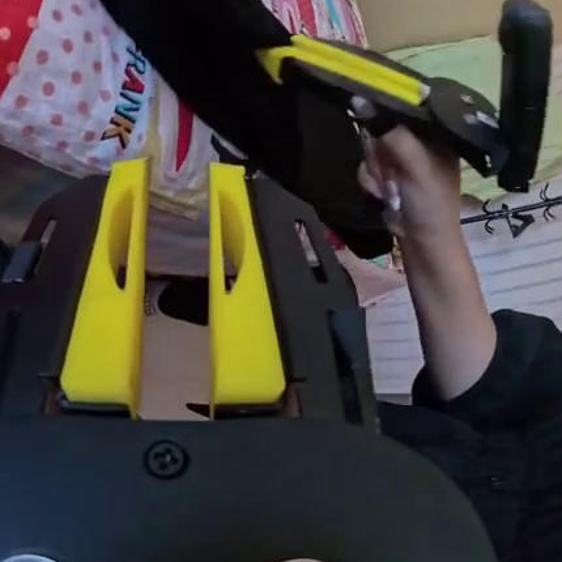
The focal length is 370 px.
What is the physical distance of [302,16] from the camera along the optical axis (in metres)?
0.772

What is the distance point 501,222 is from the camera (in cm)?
240.6

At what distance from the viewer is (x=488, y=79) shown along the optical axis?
2133 mm

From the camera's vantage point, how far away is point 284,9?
0.660m

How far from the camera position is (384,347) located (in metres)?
2.760

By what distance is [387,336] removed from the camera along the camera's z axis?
9.013 feet

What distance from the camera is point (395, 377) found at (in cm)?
272.5
